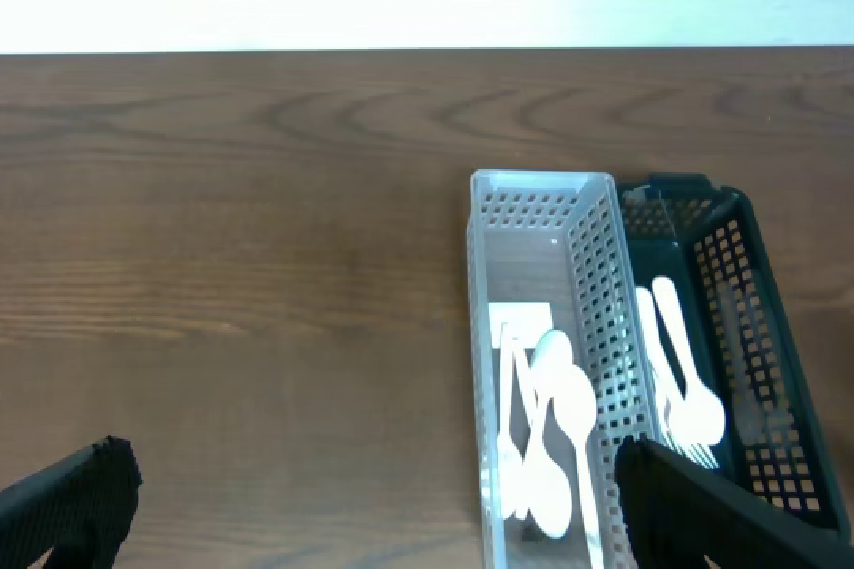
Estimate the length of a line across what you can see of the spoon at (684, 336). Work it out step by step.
Physical span: about 15.4 cm
Edge pixels: (670, 278), (712, 444)
Span in the image = sqrt((712 - 670)^2 + (444 - 278)^2) = 171 px
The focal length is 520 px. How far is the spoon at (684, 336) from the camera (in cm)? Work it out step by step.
Distance = focal length * physical span / span in the image = 520 * 15.4 / 171 = 46.8 cm
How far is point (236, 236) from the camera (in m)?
0.52
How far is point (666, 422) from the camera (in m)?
0.45
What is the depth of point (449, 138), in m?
0.57
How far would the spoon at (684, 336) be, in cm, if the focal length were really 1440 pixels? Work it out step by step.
Distance = focal length * physical span / span in the image = 1440 * 15.4 / 171 = 129.7 cm
